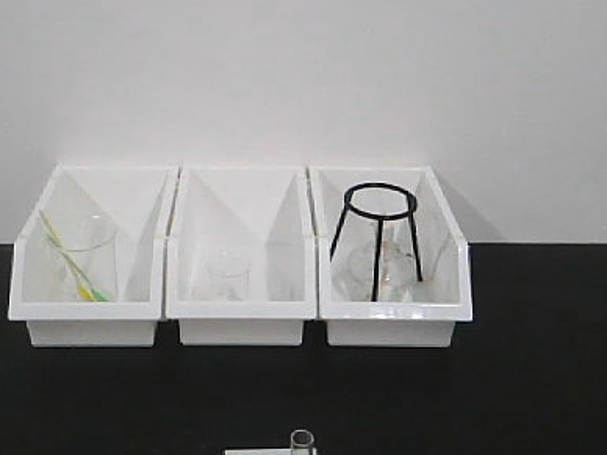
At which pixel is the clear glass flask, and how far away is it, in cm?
(396, 255), 88.1 cm
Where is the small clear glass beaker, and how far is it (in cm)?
(230, 271), 93.3 cm
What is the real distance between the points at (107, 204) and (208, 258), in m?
0.146
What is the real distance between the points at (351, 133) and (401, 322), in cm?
25.8
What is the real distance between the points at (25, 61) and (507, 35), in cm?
56.8
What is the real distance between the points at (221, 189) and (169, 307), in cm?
22.1
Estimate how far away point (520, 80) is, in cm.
92.6
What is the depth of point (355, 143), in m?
0.951
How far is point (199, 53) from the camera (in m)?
0.910
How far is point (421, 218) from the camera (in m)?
0.939
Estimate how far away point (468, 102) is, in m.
0.931
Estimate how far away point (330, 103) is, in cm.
93.5
